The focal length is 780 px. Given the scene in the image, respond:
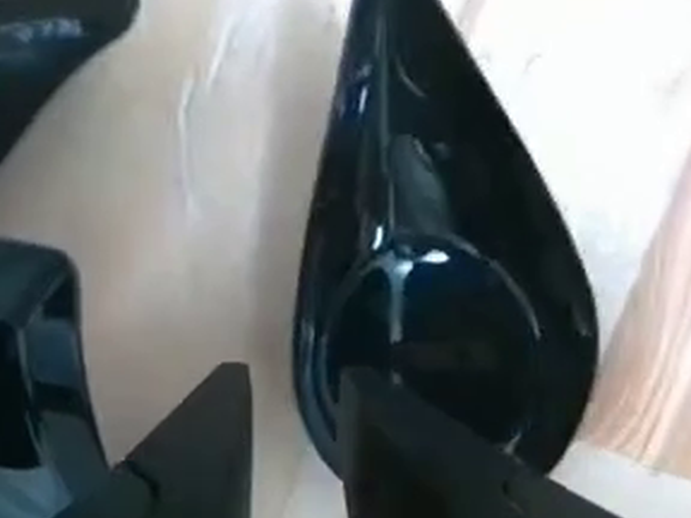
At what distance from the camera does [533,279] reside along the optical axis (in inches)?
4.89

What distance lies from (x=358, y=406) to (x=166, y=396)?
0.167 feet

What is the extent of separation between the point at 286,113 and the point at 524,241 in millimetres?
44

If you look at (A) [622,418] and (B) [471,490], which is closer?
(B) [471,490]

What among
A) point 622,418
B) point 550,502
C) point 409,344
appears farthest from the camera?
point 622,418

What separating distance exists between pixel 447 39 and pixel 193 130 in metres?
0.044

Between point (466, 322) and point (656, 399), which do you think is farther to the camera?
point (656, 399)

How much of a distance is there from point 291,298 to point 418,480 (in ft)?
0.209

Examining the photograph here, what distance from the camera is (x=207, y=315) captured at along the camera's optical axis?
13.4 cm

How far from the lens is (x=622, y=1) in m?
0.142

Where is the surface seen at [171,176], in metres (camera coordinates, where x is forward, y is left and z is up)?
(0.131, 0.030, 0.014)

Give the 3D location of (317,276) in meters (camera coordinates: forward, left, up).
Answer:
(0.123, 0.005, -0.003)

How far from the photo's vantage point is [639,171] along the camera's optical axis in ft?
0.476

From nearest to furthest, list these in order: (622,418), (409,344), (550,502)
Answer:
(550,502) < (409,344) < (622,418)

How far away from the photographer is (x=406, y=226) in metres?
0.120

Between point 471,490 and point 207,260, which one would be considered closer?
point 471,490

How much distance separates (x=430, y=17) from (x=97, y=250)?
0.066 metres

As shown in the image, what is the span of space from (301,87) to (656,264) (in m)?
0.070

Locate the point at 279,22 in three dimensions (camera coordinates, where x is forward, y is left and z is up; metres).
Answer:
(0.133, 0.012, 0.040)

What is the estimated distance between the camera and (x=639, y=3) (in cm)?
14.3

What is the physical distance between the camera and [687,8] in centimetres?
14.4

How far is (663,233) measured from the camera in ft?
0.482

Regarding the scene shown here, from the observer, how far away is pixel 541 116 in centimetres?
14.2
